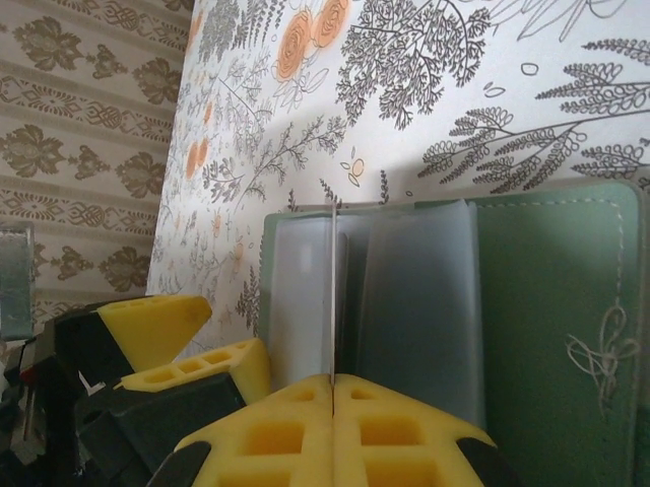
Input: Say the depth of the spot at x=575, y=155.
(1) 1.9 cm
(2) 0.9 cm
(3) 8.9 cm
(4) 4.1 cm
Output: (3)
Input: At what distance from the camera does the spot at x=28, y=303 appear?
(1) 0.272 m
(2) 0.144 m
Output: (2)
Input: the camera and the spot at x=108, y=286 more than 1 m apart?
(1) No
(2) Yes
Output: (1)
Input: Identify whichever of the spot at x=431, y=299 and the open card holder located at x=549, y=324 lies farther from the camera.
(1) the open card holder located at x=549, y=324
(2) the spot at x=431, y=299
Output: (2)
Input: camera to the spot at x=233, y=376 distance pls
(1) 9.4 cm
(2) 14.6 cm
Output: (2)
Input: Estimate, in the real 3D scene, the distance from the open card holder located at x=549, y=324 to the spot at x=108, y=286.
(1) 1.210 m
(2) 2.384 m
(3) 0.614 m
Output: (3)
